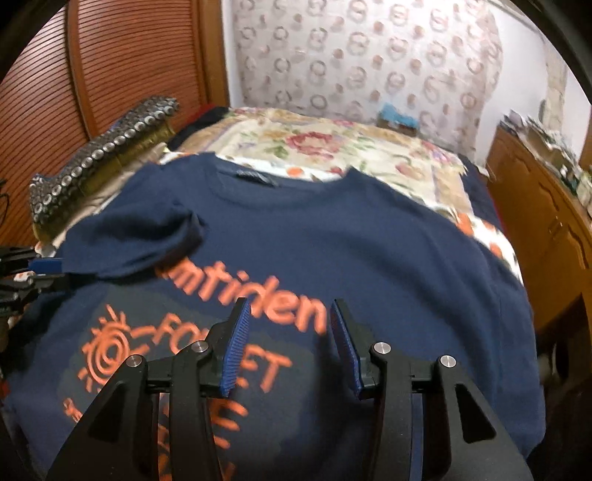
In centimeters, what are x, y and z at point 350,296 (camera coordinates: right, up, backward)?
(4.2, -3.6, -15.2)

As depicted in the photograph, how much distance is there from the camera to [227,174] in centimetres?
26.6

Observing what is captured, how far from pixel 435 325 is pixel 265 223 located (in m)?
0.163

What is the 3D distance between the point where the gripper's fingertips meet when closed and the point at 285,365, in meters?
0.035

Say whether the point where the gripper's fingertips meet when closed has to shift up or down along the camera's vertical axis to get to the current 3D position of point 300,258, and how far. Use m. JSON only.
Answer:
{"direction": "up", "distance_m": 0.027}

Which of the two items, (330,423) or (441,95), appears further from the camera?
(441,95)

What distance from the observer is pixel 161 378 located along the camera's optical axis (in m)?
0.061

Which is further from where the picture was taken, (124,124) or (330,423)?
(124,124)

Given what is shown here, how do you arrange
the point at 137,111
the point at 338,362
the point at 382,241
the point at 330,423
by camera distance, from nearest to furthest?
the point at 330,423, the point at 338,362, the point at 382,241, the point at 137,111

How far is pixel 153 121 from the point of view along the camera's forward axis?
0.891ft

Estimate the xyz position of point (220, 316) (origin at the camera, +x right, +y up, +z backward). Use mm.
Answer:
(-48, -49, -148)

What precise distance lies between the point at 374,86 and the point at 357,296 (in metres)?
1.919

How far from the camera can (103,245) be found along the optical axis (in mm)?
186

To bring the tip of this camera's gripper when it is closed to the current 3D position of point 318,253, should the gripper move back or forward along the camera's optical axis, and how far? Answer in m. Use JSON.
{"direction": "forward", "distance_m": 0.050}

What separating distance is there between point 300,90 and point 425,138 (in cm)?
113.8

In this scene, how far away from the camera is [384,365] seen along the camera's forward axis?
0.067 m

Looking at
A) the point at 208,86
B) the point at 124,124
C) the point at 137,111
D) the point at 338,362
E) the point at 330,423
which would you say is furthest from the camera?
the point at 208,86

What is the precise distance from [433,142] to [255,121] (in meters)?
1.453

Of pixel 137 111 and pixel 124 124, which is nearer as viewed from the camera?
pixel 124 124

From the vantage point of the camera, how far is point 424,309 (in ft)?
0.452

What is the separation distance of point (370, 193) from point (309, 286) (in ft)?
0.411

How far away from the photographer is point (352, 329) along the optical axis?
0.295 ft

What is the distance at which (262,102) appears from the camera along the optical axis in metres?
1.856

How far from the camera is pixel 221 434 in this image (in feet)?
0.296

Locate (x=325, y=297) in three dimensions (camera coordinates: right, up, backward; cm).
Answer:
(2.5, -3.6, -15.5)

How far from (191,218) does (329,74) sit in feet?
6.298

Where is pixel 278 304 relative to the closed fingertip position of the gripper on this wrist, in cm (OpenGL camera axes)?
(-0.9, -0.4, -2.4)
